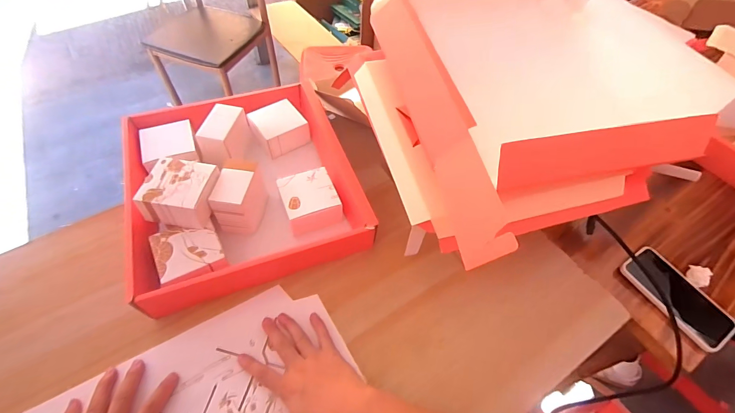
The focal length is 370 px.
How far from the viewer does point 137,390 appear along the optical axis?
464 millimetres

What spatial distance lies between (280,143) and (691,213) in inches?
30.09

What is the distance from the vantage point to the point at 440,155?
45.5cm

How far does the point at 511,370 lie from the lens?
1.582 feet

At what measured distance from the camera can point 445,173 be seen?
0.441 metres

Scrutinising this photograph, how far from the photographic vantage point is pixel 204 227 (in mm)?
548

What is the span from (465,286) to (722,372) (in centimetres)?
140.8

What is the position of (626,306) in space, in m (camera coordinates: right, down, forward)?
(0.401, 0.155, 0.577)

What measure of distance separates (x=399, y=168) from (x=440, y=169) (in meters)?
0.106

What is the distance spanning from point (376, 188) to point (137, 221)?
0.387 meters

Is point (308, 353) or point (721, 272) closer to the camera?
point (308, 353)

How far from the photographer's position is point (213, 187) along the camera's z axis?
0.562 m

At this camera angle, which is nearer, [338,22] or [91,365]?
[91,365]

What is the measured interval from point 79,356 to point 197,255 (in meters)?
0.195

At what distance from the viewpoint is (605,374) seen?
1190 millimetres

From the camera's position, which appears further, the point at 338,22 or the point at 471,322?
the point at 338,22

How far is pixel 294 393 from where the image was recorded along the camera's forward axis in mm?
459

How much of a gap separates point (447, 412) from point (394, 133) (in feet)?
1.292

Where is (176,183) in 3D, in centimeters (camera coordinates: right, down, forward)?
(-27.8, -3.4, 54.0)

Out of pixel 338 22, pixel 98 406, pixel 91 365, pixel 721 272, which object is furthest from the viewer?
pixel 338 22

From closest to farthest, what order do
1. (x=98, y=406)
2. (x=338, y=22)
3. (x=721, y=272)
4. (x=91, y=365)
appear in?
(x=98, y=406), (x=91, y=365), (x=721, y=272), (x=338, y=22)

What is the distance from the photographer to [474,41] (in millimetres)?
702

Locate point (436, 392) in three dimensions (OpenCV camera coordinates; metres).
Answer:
(0.089, 0.241, 0.482)
